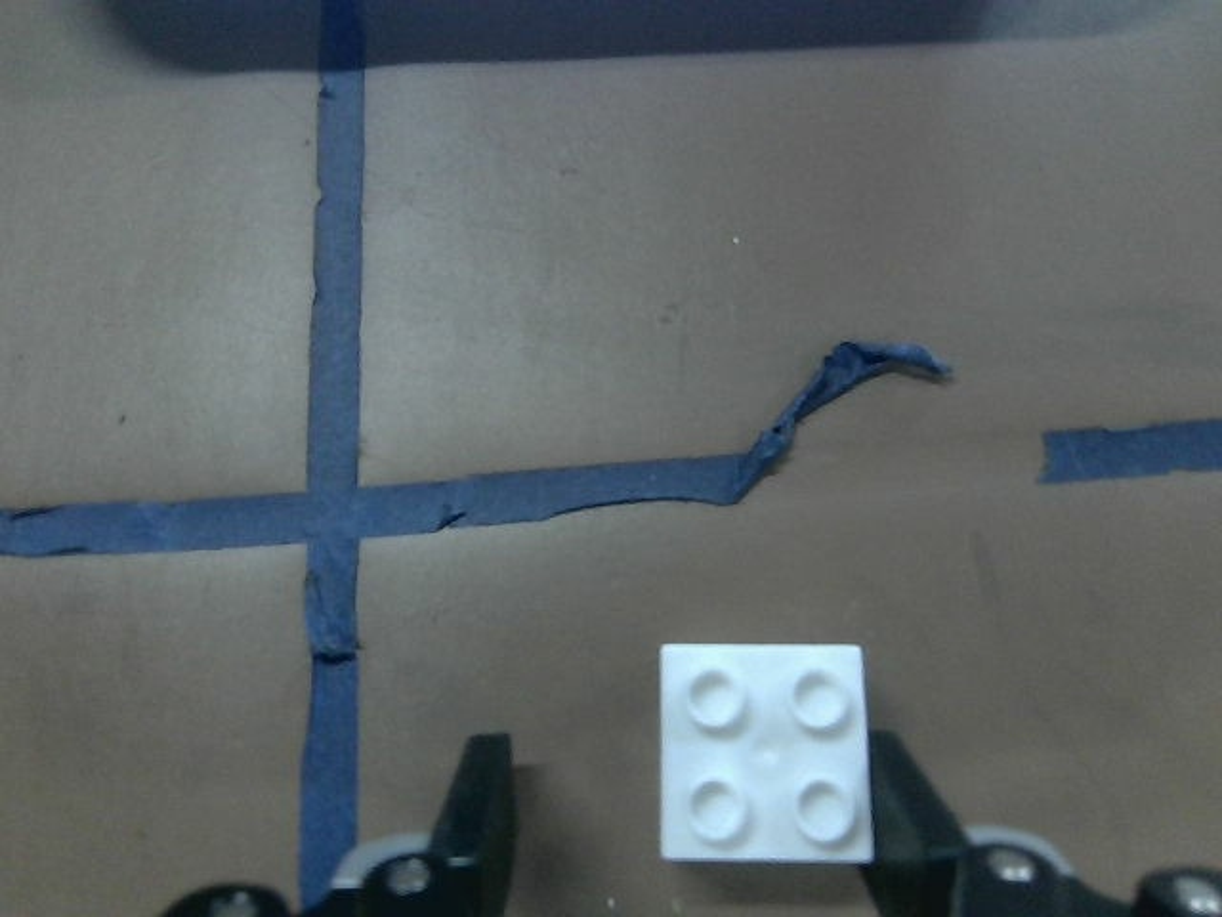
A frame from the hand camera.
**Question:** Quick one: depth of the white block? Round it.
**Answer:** It's roughly 14 cm from the lens.

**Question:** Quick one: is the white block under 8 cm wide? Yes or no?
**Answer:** yes

